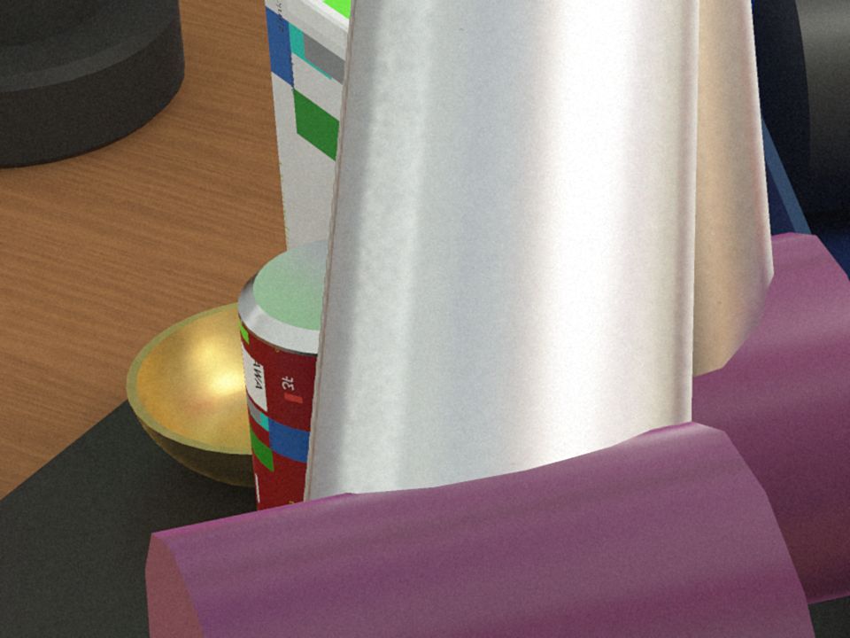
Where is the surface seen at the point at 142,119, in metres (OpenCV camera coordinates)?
(-0.095, -0.068, 1.291)

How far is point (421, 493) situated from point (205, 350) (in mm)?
567

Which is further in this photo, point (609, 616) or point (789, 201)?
point (789, 201)

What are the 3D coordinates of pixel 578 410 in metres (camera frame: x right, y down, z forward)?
(0.024, 0.014, 0.587)

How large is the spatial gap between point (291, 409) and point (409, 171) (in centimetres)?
31.4

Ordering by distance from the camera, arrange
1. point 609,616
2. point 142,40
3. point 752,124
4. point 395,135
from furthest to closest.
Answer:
point 142,40 → point 752,124 → point 395,135 → point 609,616

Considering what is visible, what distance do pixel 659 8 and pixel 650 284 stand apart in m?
0.06

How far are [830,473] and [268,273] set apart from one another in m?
0.20

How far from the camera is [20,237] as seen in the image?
1239 mm

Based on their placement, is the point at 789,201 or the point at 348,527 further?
the point at 789,201

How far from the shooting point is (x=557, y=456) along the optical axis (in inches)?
22.85

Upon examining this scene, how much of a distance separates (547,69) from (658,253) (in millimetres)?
36

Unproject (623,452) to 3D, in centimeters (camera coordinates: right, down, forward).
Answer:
(3.0, 2.0, 57.7)

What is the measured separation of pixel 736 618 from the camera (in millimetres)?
553

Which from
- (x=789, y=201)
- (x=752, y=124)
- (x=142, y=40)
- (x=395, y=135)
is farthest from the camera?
(x=142, y=40)

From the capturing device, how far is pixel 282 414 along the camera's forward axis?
931 mm

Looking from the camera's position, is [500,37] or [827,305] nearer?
[500,37]

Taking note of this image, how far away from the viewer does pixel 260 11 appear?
136.8 centimetres

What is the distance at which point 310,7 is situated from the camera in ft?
3.17

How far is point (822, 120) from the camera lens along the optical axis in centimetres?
115.9

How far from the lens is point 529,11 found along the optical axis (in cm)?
63.4

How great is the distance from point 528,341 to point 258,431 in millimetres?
358

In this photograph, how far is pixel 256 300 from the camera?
3.055 feet
